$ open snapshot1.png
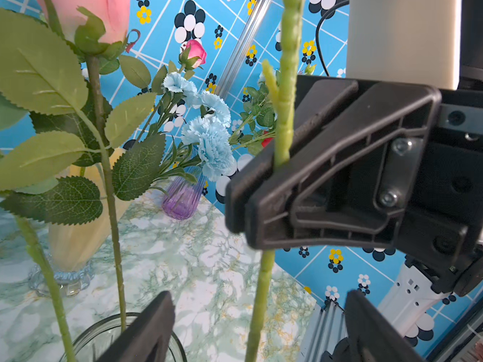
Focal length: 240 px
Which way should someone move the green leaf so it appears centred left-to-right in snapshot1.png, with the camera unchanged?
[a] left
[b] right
b
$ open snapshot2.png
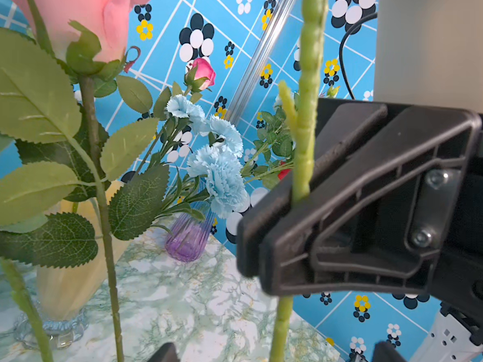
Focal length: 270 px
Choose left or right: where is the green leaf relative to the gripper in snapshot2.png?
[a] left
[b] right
a
